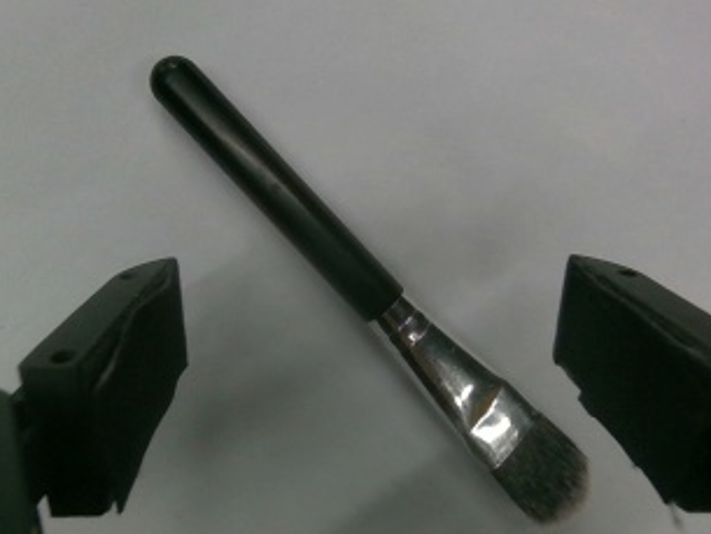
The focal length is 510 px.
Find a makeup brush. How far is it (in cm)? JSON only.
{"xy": [532, 458], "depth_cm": 11.7}
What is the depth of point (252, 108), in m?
0.123
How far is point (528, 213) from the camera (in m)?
0.129
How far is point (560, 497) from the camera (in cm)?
11.8
